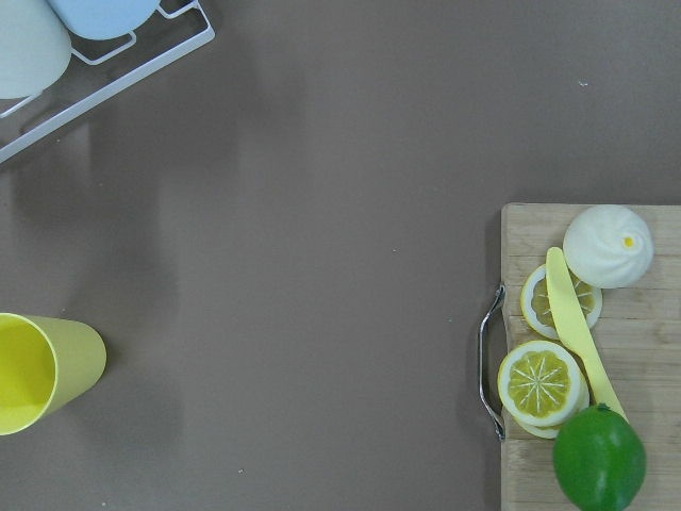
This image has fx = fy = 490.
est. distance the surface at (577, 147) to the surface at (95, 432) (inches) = 17.5
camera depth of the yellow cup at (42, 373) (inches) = 15.2
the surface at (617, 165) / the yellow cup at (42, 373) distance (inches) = 18.9
